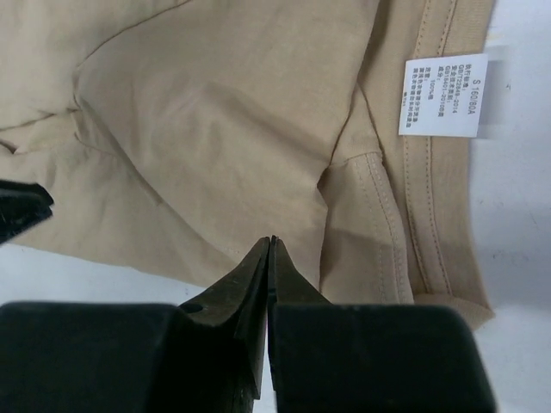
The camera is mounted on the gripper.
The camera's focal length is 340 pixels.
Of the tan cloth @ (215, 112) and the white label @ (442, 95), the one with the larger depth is the tan cloth.
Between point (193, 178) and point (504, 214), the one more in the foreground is point (504, 214).
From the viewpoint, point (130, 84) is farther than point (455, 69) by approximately three inches.
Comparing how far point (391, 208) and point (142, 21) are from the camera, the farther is point (142, 21).
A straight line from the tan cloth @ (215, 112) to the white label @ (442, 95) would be four inches long.
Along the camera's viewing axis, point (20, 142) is eleven inches out.
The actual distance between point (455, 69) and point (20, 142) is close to thirteen inches.
